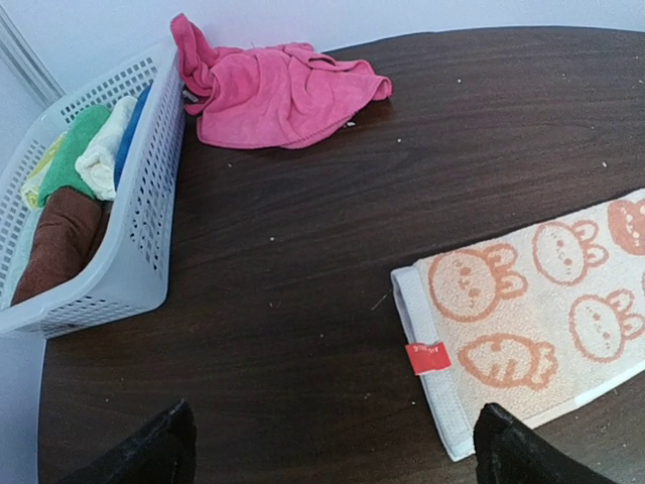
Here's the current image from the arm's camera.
Of the red tag at pixel (426, 358) and the basket at pixel (122, 284), which would the gripper's fingertips have to travel a shorter distance to reach? -> The red tag.
Straight-line from the fingertips, is the pink towel at pixel (285, 96) at most 30 inches away? True or false? -> True.
